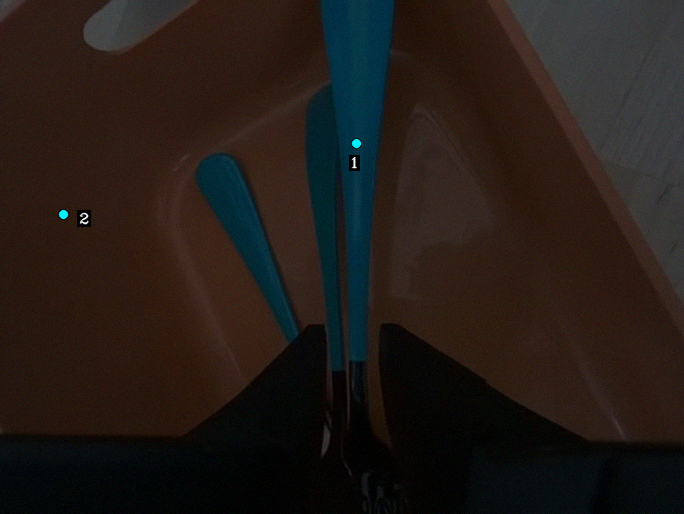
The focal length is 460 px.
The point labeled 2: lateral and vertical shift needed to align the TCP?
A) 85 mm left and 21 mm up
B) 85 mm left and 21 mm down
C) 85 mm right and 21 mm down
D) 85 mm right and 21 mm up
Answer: A
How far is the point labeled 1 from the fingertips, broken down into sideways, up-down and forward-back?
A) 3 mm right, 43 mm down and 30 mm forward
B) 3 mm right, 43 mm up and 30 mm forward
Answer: B
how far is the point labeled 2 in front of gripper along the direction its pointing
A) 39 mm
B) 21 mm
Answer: A
